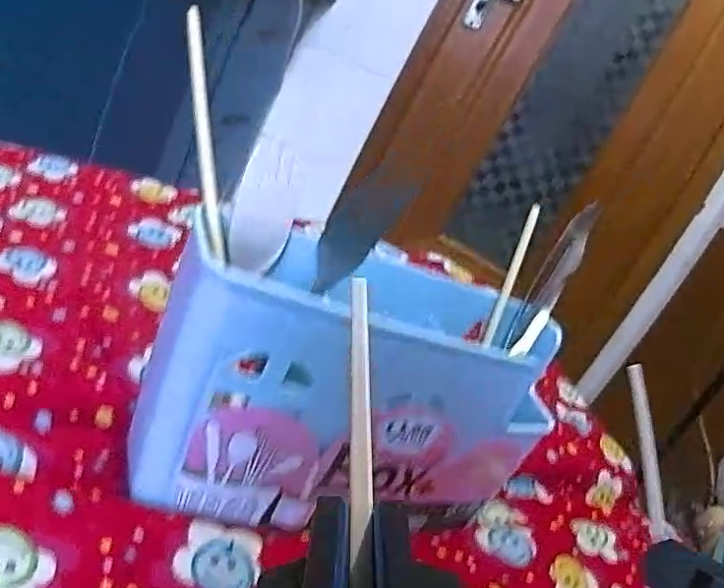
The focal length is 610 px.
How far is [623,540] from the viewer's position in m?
0.34

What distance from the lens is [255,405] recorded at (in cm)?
21.4

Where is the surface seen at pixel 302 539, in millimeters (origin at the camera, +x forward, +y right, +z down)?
(249, -26, 107)

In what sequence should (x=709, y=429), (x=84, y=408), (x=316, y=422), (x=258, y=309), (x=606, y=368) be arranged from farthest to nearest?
1. (x=606, y=368)
2. (x=709, y=429)
3. (x=84, y=408)
4. (x=316, y=422)
5. (x=258, y=309)

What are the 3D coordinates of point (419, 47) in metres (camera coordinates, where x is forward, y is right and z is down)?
(1.496, 0.147, -0.647)

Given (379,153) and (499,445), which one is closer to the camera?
(499,445)

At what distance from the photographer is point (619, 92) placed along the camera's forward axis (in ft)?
4.66

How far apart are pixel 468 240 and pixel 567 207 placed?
0.28 metres

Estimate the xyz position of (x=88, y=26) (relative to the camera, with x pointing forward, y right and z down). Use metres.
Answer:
(0.763, -0.395, -0.400)

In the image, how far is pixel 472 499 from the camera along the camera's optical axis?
0.962ft

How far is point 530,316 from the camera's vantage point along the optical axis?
1.025ft

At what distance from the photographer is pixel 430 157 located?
1591 millimetres

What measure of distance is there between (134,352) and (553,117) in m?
1.42

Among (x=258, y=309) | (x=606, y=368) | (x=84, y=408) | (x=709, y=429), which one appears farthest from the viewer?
(x=606, y=368)

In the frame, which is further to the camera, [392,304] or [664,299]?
[664,299]

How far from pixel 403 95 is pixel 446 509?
4.626 feet

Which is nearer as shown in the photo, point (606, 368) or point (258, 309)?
point (258, 309)

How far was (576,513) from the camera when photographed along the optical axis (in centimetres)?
37.6

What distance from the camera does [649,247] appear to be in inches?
60.01

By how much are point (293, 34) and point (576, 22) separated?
731 millimetres

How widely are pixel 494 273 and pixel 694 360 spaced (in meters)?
0.61

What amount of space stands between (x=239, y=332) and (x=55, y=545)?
0.11 meters

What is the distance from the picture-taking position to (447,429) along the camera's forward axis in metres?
0.25
